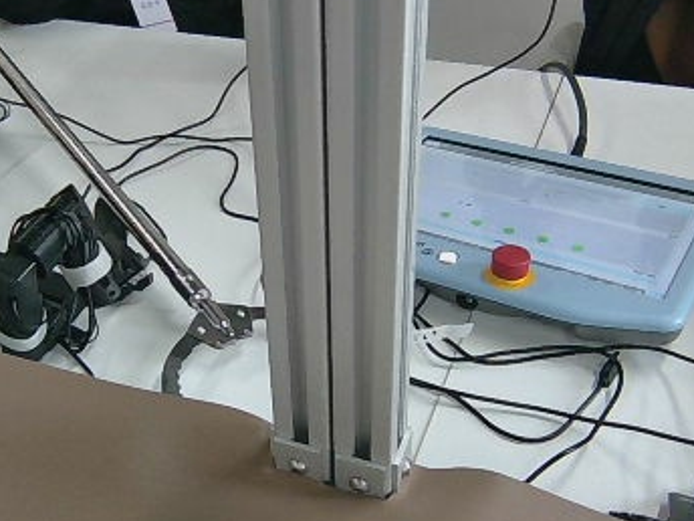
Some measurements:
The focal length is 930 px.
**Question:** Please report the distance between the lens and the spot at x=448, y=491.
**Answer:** 47.1 centimeters

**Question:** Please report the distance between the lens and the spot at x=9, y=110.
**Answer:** 106.5 centimeters

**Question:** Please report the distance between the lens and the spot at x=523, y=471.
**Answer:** 62.0 centimeters

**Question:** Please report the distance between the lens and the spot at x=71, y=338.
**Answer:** 70.8 centimeters

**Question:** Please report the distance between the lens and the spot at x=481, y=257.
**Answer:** 75.4 centimeters

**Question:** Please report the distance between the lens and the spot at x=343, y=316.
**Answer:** 41.0 centimeters

